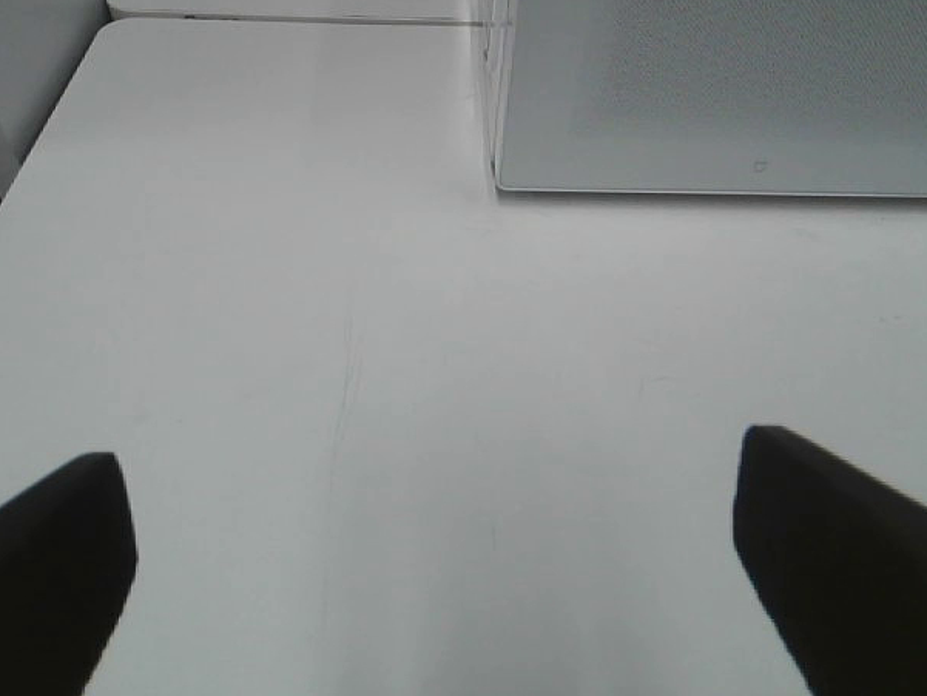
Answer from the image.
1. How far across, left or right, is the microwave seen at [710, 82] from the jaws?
Right 17.3 centimetres.
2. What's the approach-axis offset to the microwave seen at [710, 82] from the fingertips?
Approx. 38.5 centimetres.
